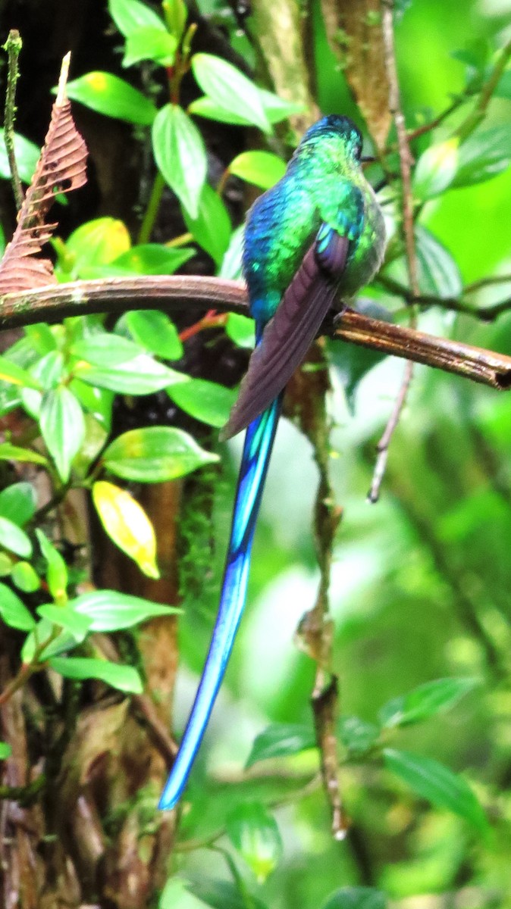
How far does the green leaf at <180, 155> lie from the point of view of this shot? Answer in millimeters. 425 mm.
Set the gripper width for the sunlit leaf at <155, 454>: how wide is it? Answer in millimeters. 16 mm.
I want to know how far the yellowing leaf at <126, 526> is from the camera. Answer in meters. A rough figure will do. 0.41 m.
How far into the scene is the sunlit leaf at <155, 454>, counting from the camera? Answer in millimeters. 418 mm.
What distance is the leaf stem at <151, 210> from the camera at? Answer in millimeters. 455 mm.
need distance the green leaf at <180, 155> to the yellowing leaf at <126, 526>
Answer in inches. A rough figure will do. 4 in.
